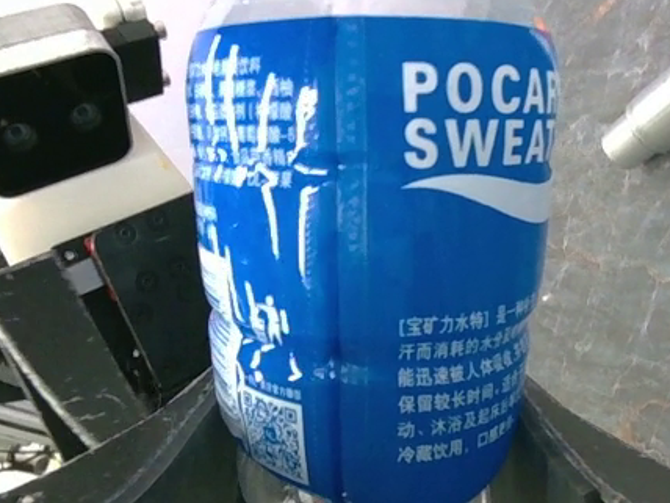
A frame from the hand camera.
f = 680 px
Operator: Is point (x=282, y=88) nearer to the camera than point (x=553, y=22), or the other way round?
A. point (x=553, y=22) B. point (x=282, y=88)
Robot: B
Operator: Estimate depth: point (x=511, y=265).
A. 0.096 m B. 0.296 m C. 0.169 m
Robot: A
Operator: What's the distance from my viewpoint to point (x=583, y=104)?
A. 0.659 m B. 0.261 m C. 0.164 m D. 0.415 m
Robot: D
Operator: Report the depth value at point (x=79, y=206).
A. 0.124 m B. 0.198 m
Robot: B
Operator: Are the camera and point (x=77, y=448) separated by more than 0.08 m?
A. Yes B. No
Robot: A
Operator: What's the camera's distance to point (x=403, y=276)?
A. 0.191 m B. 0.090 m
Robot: B
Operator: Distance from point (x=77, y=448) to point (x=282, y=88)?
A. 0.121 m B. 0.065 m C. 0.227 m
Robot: A
